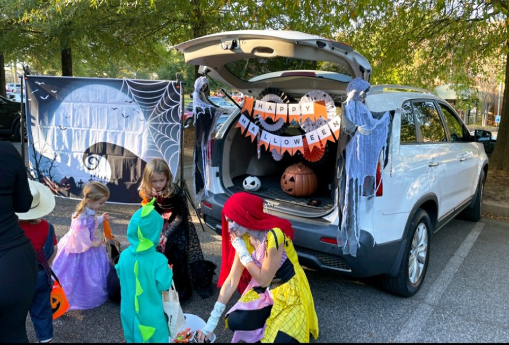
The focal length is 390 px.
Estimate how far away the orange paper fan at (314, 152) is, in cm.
411.3
